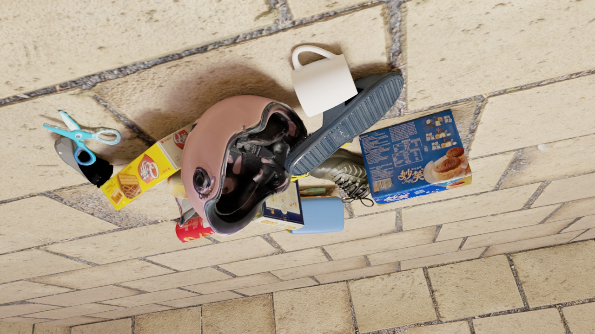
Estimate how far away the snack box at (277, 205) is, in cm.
102.7
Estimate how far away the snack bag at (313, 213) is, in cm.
125.5
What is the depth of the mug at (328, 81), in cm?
68.3
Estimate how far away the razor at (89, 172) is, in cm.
84.9
